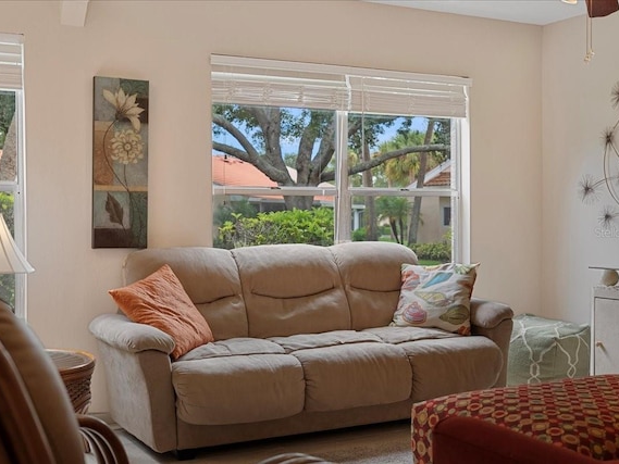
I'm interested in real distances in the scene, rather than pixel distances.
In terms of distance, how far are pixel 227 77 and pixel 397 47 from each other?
1273 millimetres

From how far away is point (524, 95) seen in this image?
5892 millimetres

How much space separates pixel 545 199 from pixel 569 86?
836 millimetres

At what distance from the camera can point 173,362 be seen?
376 cm

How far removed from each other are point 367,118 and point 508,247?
4.75 ft

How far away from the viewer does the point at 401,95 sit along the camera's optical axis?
5425mm

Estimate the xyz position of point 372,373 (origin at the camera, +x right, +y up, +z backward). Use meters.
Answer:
(0.31, -0.70, -3.96)

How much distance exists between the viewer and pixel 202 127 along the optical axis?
477 cm

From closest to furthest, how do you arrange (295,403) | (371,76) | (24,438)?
(24,438) < (295,403) < (371,76)

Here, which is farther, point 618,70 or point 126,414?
point 618,70

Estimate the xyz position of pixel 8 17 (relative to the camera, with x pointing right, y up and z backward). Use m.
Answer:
(-1.62, 1.15, -4.26)

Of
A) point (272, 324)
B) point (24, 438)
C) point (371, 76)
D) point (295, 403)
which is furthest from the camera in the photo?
point (371, 76)

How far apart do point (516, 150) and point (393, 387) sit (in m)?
2.55

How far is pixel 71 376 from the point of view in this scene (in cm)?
309

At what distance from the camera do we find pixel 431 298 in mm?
4660

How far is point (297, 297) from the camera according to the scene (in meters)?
4.65

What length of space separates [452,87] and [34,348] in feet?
15.5

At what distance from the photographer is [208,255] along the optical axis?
4530mm

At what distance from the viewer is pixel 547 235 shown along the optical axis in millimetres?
5917

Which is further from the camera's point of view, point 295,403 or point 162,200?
point 162,200

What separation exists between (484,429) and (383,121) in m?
3.77

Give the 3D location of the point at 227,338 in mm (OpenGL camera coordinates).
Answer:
(-442, -577, -4316)

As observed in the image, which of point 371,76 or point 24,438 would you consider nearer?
point 24,438
